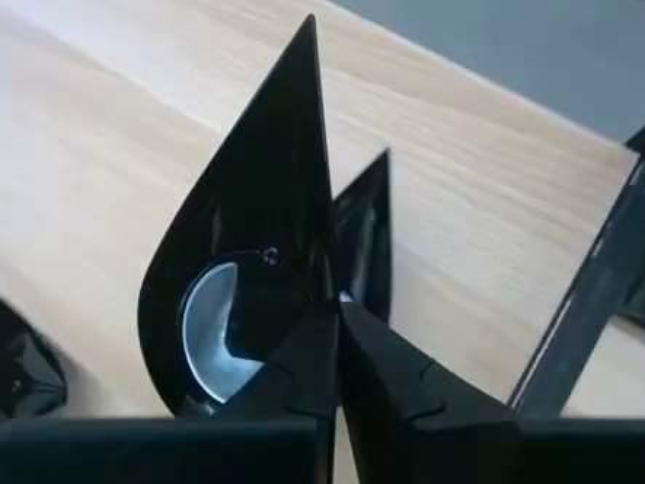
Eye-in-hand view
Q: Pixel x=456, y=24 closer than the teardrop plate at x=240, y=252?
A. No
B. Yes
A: A.
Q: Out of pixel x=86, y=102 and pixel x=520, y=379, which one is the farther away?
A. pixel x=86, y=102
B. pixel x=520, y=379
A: A.
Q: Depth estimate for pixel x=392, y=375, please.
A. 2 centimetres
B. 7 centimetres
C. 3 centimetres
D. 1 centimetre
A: B.
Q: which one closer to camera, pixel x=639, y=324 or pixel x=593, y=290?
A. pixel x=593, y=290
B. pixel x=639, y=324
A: A.
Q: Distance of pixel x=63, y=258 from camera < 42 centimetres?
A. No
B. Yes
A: B.
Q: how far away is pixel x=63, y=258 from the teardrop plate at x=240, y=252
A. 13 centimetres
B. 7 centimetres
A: A.
